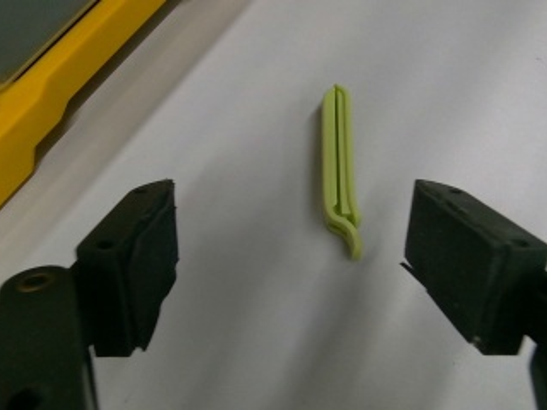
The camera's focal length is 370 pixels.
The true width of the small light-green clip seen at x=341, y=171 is 0.011 m.
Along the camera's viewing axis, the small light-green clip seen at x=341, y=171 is 0.130 m out.
